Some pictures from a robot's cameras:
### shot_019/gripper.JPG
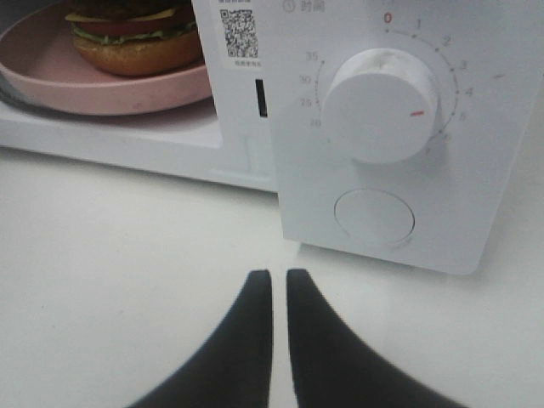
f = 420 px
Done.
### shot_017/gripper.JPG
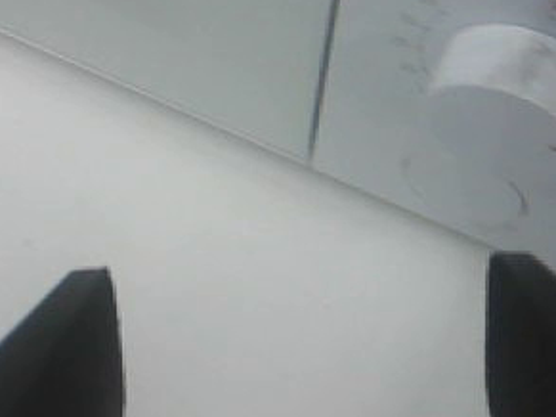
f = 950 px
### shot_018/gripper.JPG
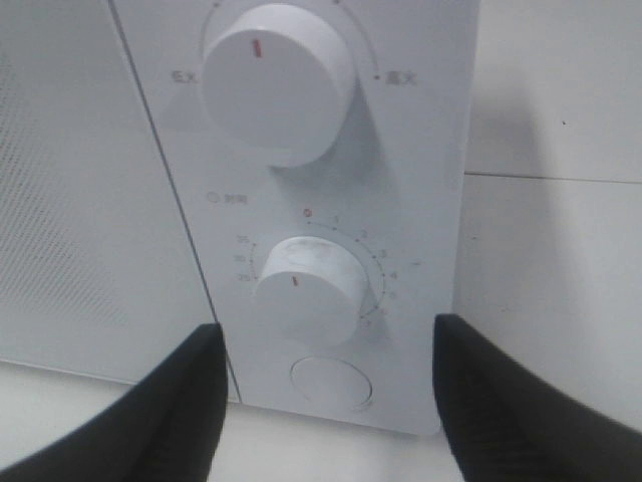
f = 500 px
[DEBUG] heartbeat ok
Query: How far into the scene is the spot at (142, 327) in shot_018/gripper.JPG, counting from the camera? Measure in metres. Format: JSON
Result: {"result_m": 0.223}
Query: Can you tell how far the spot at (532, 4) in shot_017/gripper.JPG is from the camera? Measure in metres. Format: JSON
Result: {"result_m": 0.185}
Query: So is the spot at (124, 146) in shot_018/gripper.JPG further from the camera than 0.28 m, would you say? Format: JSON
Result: {"result": false}
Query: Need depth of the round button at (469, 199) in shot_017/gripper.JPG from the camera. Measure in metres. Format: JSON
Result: {"result_m": 0.272}
